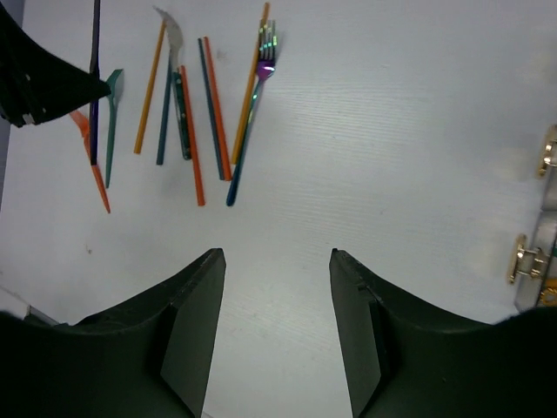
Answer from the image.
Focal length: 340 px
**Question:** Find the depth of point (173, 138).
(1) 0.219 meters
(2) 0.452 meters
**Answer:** (2) 0.452 meters

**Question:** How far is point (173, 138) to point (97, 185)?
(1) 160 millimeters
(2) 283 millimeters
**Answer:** (1) 160 millimeters

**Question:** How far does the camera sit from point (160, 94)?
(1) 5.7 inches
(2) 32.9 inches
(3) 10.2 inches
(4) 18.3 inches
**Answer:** (4) 18.3 inches

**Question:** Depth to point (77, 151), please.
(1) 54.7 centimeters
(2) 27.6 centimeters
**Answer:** (1) 54.7 centimeters

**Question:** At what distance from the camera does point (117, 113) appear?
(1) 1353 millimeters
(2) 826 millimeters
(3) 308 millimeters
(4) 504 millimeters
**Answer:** (4) 504 millimeters

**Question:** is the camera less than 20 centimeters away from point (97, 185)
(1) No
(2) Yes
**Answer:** (1) No

